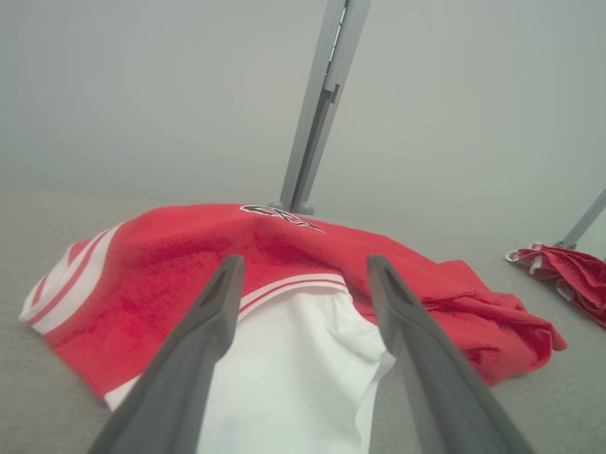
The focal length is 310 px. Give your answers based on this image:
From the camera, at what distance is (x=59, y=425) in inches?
5.43

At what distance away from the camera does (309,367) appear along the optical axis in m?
0.172

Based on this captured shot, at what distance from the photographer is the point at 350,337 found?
6.91 inches

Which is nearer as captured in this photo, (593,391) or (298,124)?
(593,391)

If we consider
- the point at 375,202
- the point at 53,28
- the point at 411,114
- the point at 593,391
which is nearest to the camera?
the point at 593,391

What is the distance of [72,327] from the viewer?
0.168 m

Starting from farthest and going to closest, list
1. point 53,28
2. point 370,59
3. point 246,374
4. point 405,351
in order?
point 370,59, point 53,28, point 246,374, point 405,351

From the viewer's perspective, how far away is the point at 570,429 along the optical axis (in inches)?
8.07

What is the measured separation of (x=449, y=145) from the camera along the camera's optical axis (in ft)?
2.360

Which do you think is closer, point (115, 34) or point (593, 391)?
point (593, 391)

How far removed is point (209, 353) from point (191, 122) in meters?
0.572

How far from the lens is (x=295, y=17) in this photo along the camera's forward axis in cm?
52.0

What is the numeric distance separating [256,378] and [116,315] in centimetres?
9.0

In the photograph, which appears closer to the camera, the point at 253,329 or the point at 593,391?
the point at 253,329

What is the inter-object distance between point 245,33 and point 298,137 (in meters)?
0.200

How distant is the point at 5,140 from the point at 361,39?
63.6 centimetres

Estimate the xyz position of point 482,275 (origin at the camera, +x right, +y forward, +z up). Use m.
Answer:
(0.224, 0.374, -0.061)

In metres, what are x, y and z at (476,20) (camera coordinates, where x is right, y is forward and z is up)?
(0.331, 0.581, 0.395)

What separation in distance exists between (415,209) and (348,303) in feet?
2.207

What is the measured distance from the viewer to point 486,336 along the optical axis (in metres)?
0.208

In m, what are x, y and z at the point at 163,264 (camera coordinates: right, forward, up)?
(-0.082, 0.183, -0.022)

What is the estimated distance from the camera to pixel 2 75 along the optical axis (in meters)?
0.465

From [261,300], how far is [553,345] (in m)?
0.248
